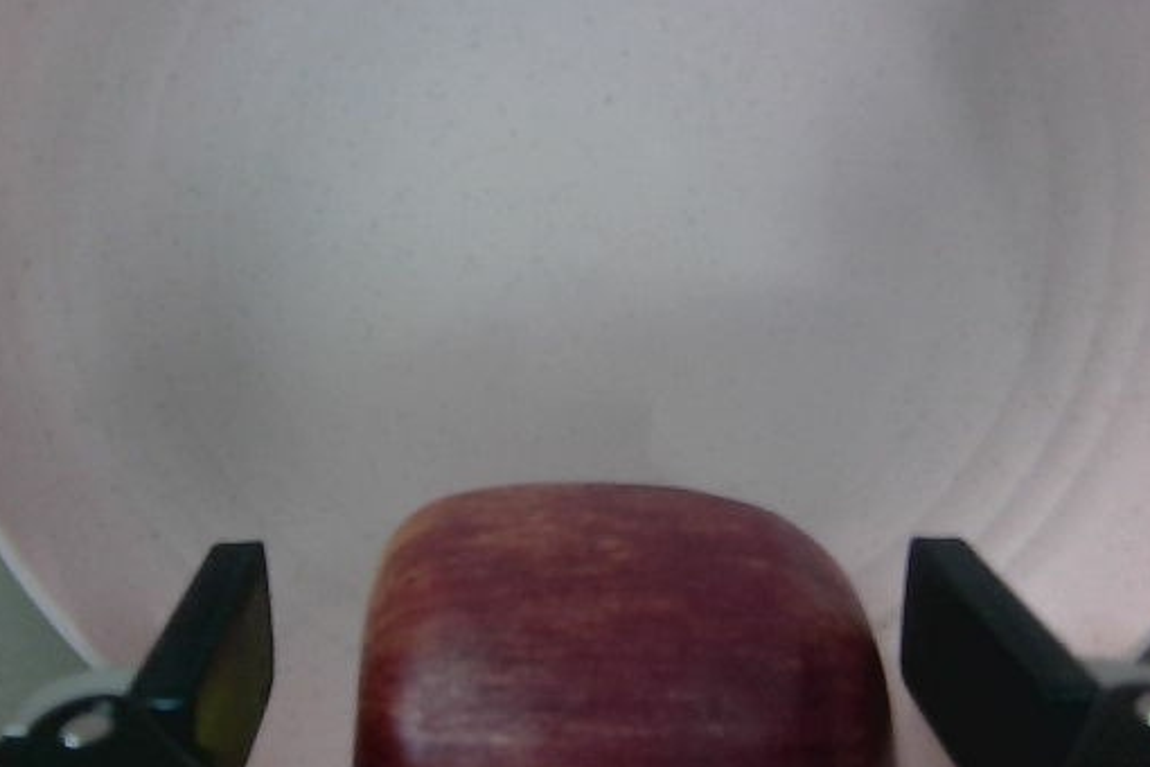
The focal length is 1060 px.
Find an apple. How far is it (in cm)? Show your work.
Position in the image: (612, 668)
Endpoints: (361, 672), (882, 672)
Size in pixels = 882 - 361 = 521 px
True size: about 6.4 cm
Distance from the camera = focal length * true size / size in pixels = 1060 * 6.4 / 521 = 13.0 cm
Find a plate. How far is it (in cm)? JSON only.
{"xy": [386, 143], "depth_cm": 16.4}
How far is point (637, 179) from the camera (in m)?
0.164
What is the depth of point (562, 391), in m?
0.175
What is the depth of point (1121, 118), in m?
0.148
